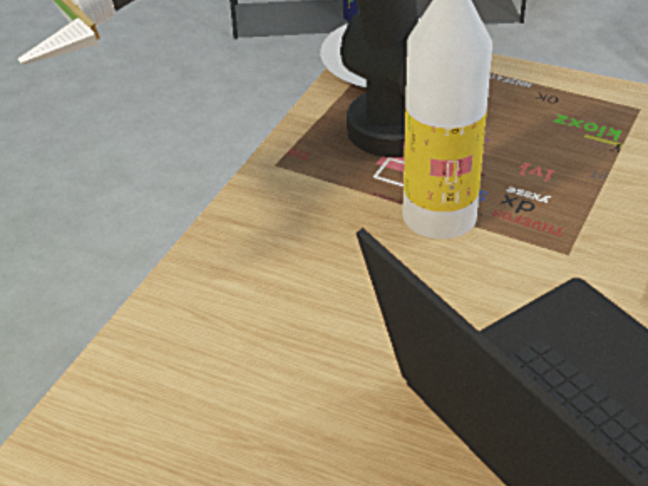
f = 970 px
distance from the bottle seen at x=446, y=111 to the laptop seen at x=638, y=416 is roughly 36 cm
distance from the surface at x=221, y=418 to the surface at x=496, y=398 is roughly 30 cm
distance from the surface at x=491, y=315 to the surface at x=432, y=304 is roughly 31 cm
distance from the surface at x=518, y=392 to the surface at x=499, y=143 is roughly 62 cm
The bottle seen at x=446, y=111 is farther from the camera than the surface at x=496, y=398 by 27 cm.
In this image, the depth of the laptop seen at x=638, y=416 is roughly 90 cm.
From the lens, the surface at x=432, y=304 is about 73 cm away.
